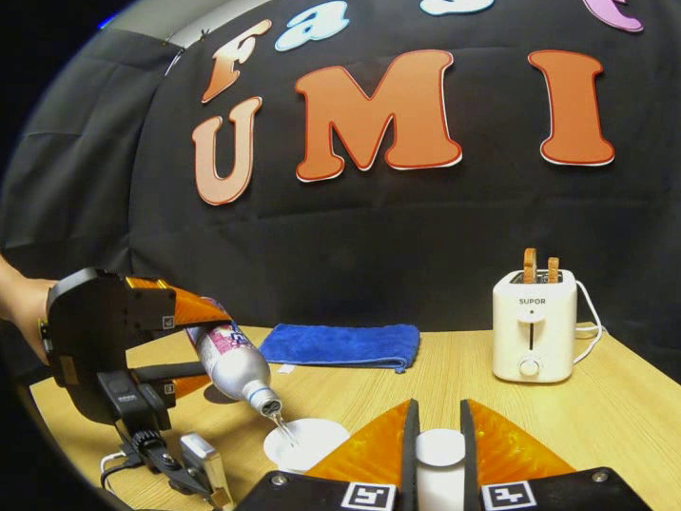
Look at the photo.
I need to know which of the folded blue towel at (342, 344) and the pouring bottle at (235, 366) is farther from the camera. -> The folded blue towel
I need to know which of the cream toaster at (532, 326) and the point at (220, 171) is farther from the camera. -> The point at (220, 171)
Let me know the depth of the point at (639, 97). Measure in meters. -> 0.283 m
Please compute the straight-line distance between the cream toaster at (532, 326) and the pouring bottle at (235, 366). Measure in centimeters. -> 34.1 cm
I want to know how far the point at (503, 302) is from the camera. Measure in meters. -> 0.350 m
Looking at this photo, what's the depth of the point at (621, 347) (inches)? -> 12.5 in
